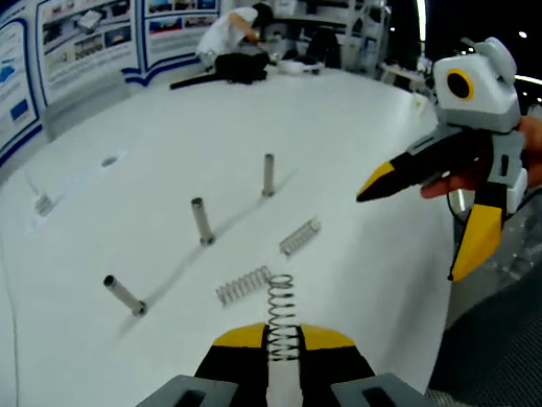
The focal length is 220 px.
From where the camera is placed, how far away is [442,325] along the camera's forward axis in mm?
154

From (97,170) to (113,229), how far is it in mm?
199

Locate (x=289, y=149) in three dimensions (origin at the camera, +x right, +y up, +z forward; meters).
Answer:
(0.033, 0.095, 0.384)

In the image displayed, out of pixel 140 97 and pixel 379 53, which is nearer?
pixel 140 97

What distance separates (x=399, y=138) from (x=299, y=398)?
22.56 inches

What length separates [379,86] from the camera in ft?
3.665

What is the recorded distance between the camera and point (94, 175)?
327mm

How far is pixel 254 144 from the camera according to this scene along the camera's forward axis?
1.295 feet

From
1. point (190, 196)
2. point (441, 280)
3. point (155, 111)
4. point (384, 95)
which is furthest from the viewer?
point (384, 95)

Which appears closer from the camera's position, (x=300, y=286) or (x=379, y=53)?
(x=300, y=286)

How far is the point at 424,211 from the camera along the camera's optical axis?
0.283m

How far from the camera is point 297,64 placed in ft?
3.027

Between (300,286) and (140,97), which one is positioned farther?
(140,97)

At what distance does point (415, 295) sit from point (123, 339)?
29.6 cm

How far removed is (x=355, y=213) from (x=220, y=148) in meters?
0.251

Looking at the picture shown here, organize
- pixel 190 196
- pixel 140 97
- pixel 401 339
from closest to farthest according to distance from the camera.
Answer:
pixel 401 339
pixel 190 196
pixel 140 97

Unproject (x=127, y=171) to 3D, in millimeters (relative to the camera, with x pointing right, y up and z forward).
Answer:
(-253, 61, 332)

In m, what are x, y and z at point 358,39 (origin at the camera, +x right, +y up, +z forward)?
(1.101, 2.173, 2.129)

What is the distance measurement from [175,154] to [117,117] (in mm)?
455

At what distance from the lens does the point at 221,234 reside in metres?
0.240

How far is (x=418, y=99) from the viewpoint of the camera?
72.1 centimetres

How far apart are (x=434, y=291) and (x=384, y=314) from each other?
0.257 feet

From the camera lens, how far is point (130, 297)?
0.484 ft
